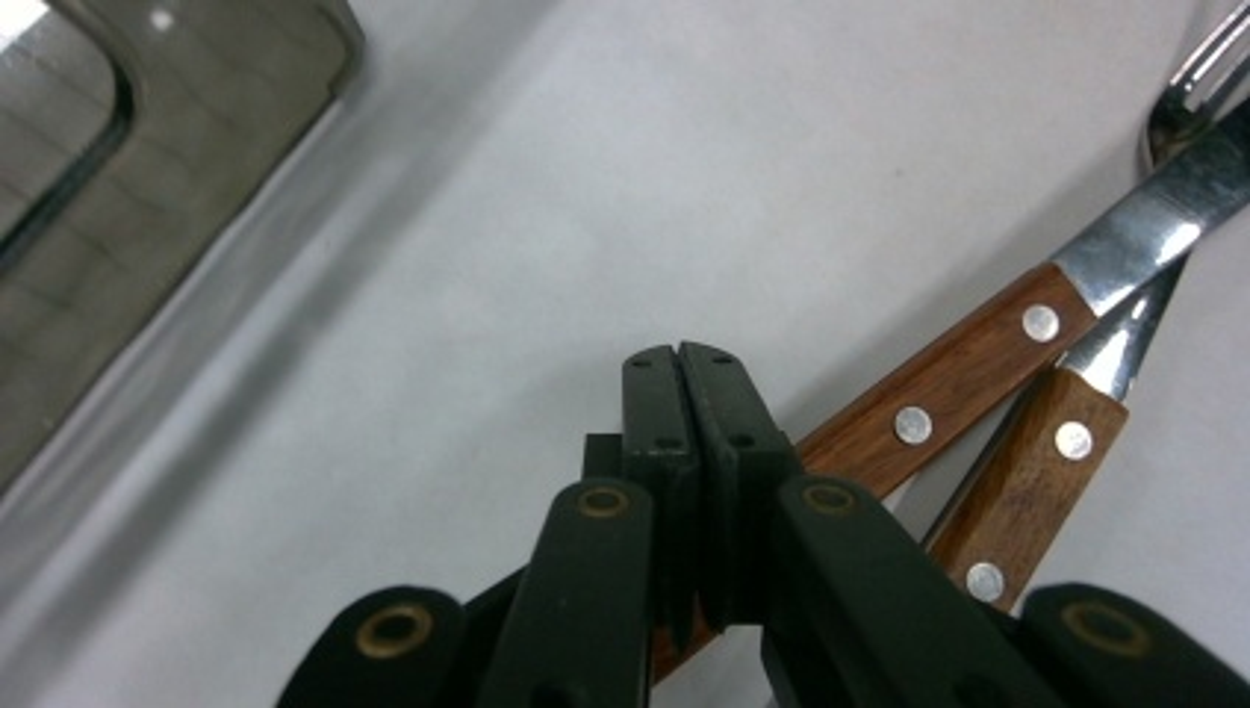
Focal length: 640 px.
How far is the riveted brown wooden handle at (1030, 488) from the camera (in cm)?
9.6
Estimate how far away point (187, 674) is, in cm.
10.1
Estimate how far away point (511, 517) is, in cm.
10.8
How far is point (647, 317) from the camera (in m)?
0.12
